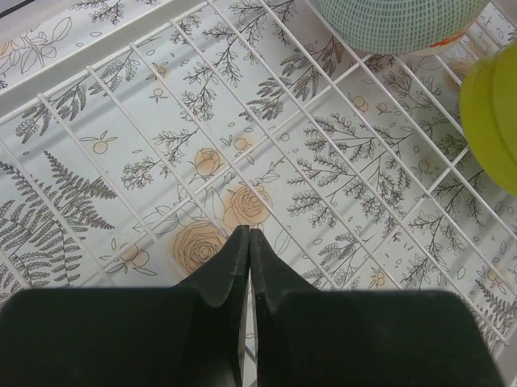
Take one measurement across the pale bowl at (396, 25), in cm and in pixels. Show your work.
Physical span ≈ 8.0 cm
Opposite edges: (331, 27), (468, 27)
Span in pixels = 468 - 331 = 137 px
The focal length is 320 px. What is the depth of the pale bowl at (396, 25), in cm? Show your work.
Distance = focal length * physical span / span in pixels = 320 * 8.0 / 137 = 18.7 cm
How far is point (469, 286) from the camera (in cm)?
22.4
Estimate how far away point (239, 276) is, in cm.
8.8
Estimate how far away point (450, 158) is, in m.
0.25
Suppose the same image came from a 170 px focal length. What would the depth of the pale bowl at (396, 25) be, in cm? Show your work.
Distance = focal length * physical span / span in pixels = 170 * 8.0 / 137 = 9.9 cm
